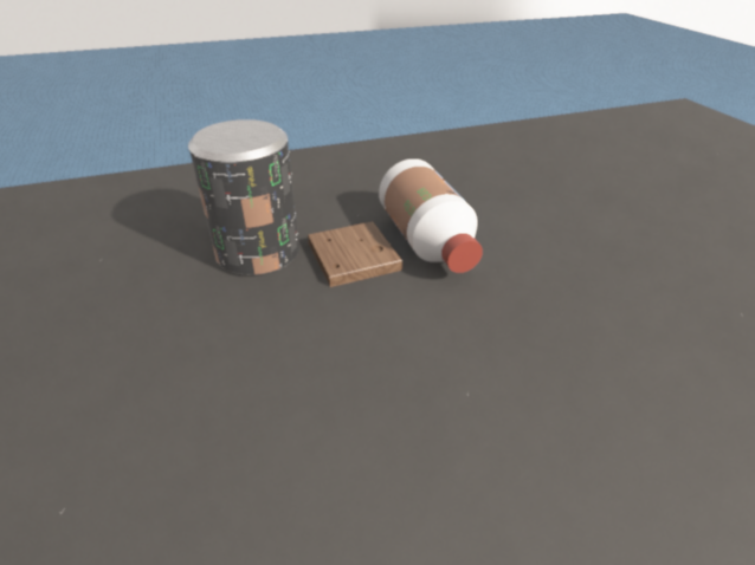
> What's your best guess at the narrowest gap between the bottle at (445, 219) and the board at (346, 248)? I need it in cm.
1.4
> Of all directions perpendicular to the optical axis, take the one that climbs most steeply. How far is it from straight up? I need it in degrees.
39
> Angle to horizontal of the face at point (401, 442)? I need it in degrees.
0
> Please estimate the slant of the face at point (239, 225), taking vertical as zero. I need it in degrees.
0
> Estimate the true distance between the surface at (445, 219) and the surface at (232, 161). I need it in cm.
16.7
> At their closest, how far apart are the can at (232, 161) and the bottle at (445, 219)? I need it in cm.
8.5
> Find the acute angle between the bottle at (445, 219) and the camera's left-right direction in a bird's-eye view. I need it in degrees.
71
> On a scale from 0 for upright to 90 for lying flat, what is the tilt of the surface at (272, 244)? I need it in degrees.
0
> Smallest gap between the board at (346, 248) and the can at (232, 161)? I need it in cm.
0.9
